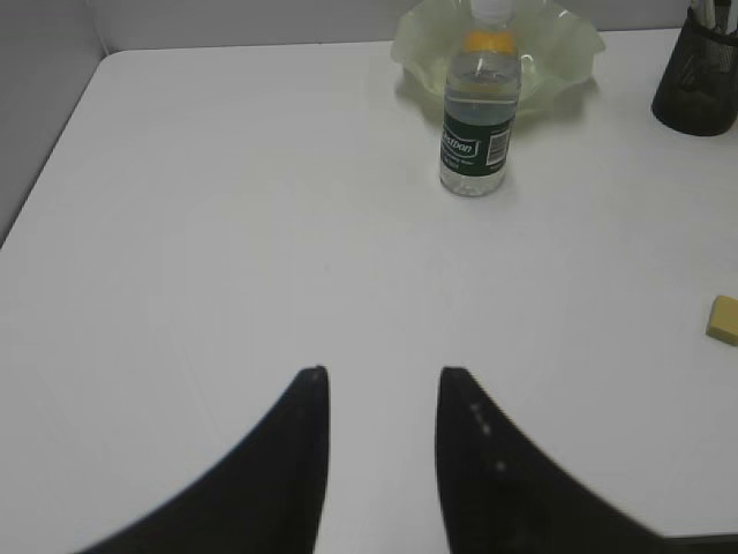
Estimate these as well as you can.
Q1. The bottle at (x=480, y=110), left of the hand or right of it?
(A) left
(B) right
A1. (B)

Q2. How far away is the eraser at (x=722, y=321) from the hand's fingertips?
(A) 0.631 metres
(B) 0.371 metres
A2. (B)

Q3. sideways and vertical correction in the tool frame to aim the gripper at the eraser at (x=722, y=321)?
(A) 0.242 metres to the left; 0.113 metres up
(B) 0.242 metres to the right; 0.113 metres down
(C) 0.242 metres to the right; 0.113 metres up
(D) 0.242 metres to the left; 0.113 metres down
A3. (B)

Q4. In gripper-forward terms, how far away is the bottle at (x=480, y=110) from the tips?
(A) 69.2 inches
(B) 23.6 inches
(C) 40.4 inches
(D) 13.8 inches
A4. (D)

